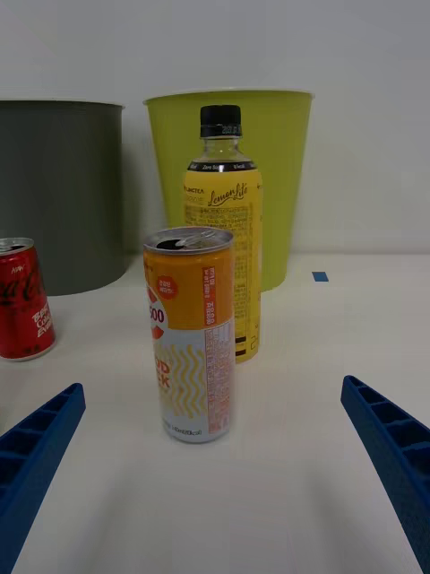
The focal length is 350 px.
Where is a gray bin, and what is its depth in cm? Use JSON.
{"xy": [62, 178], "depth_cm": 39.6}
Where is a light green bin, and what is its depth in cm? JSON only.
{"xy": [273, 130], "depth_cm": 36.1}
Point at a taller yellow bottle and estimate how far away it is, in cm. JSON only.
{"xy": [223, 186], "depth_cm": 24.7}
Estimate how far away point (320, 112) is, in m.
0.501
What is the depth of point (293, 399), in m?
0.268
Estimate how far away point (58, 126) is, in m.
0.371
